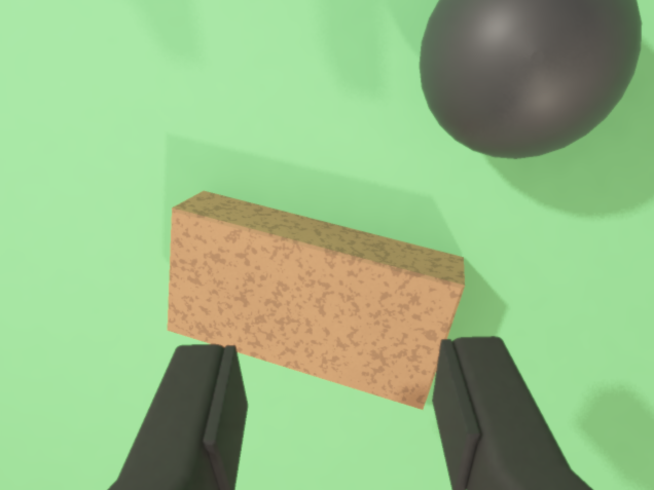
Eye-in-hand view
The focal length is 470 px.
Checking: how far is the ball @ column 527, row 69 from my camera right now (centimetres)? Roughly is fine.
8 cm
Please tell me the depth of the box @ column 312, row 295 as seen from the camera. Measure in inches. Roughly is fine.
5 in
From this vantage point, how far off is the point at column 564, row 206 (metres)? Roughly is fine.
0.13 m
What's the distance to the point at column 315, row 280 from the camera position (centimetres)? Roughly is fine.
13 cm
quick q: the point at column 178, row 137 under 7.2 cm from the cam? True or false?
false
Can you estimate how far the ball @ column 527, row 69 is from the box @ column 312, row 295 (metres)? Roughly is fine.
0.08 m
